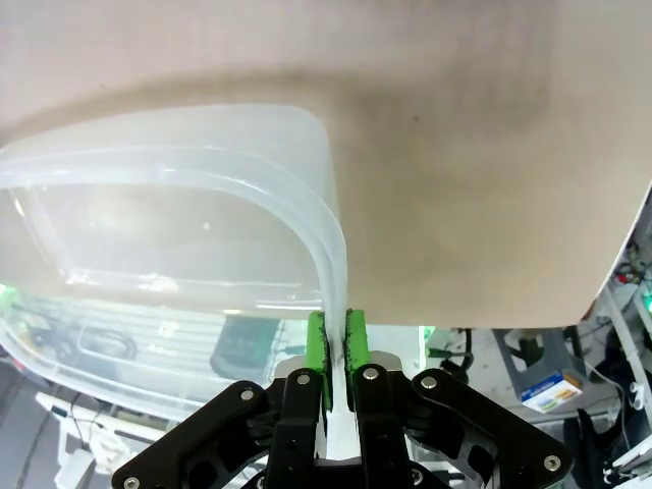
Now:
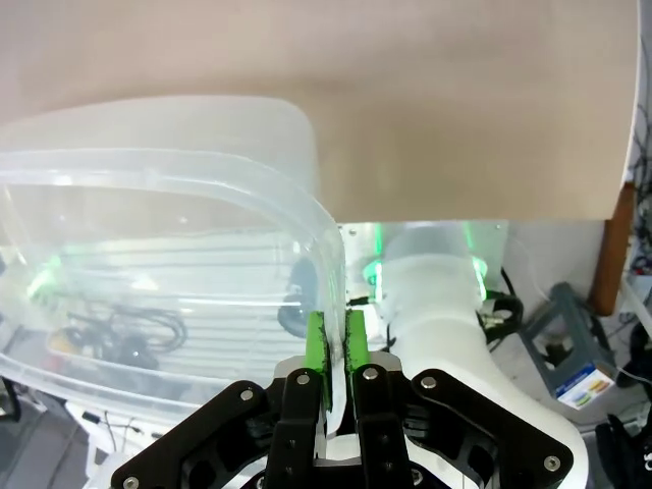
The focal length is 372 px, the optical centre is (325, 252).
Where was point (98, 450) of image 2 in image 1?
[69, 439]
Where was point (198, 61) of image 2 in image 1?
[75, 147]
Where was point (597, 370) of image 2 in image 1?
[564, 380]
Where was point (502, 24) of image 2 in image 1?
[470, 111]
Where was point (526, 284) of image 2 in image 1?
hidden
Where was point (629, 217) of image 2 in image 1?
hidden
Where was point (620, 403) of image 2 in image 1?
[590, 398]
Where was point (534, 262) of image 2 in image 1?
hidden
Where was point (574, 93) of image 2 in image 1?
[560, 203]
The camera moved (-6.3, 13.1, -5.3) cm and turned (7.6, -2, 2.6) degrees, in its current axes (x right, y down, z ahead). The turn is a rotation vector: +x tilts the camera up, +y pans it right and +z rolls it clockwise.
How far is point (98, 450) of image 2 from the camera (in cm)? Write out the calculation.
Match in image 1: (69, 439)
Lens distortion: too large to triangulate
Depth ~ 84.5 cm
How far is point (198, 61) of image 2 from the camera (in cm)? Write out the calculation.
Match in image 1: (75, 147)
Lens distortion: too large to triangulate
Depth ~ 28.6 cm
